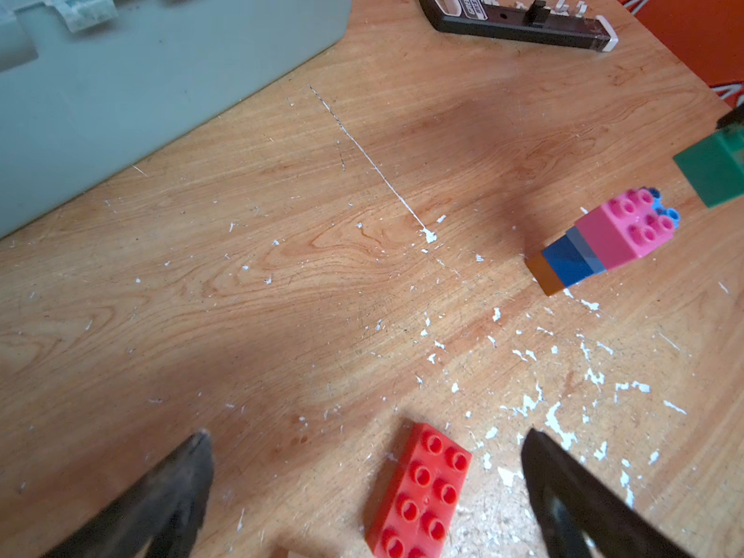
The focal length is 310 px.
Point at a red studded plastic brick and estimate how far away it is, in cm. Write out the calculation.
Location: (409, 529)
Opposite edges: (389, 485), (453, 513)
Apparent span = sqrt((453 - 389)^2 + (513 - 485)^2) = 70 px
True span: about 3.6 cm
Depth = focal length * true span / apparent span = 310 * 3.6 / 70 = 15.9 cm
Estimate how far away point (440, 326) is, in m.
0.227
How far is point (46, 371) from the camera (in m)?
0.170
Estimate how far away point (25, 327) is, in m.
0.176
